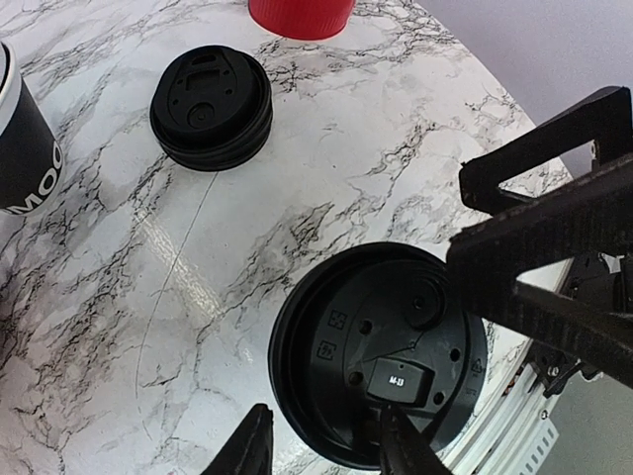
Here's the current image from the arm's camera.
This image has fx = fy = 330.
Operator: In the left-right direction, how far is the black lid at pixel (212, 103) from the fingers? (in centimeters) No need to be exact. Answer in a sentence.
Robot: The off-center distance of the black lid at pixel (212, 103) from the gripper centerline is 7 centimeters left.
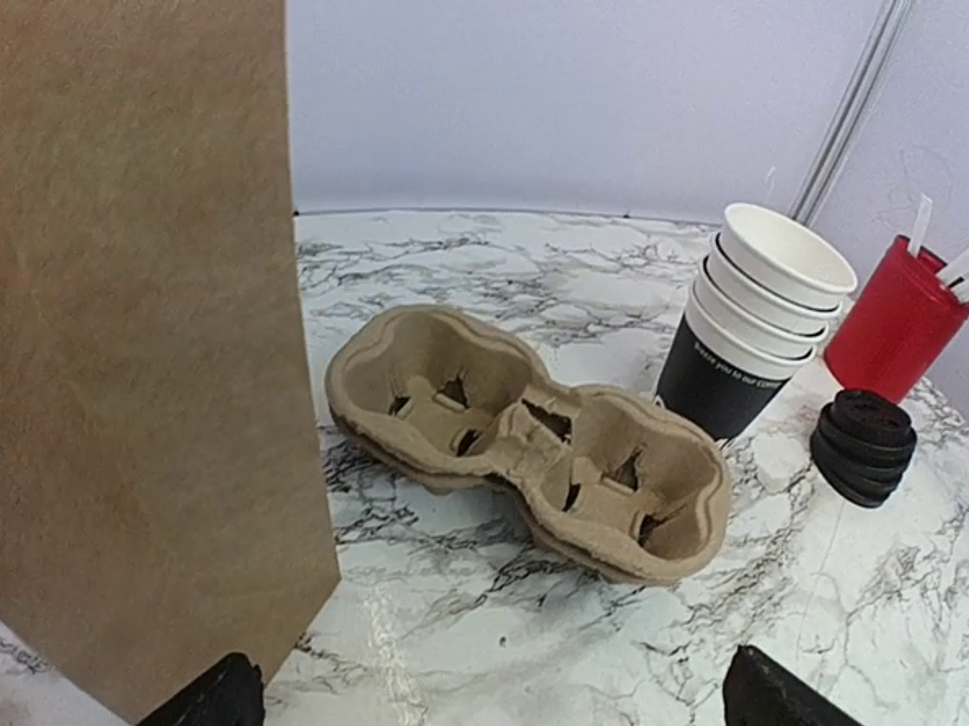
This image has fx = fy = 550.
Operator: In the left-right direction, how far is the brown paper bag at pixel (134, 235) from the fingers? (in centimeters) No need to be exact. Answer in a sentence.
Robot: The off-center distance of the brown paper bag at pixel (134, 235) from the gripper centerline is 7 centimeters left.
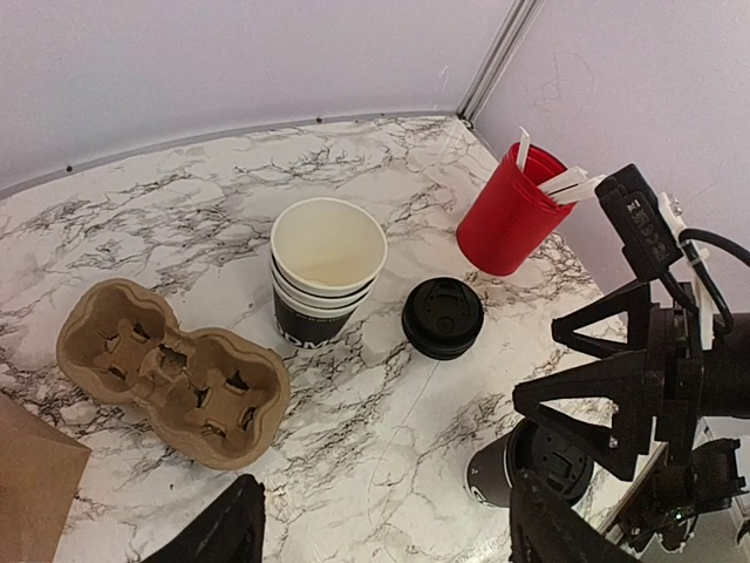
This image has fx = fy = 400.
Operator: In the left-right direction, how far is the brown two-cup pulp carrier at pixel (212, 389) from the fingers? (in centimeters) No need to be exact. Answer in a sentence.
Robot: The off-center distance of the brown two-cup pulp carrier at pixel (212, 389) from the gripper centerline is 15 centimeters left.
